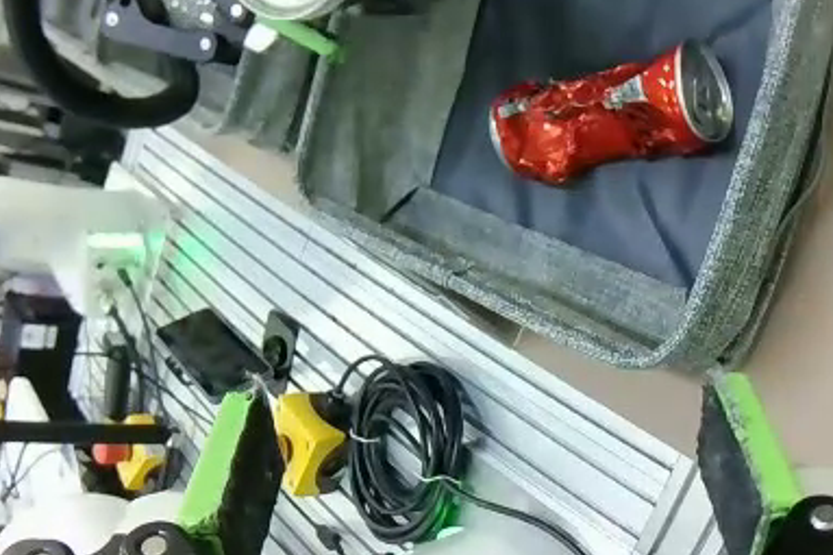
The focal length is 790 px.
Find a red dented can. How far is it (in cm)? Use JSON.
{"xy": [605, 116], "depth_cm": 39.6}
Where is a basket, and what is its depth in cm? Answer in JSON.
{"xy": [792, 133], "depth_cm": 31.8}
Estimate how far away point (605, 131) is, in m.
0.40
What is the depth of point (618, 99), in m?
0.39
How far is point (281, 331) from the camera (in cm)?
84.4
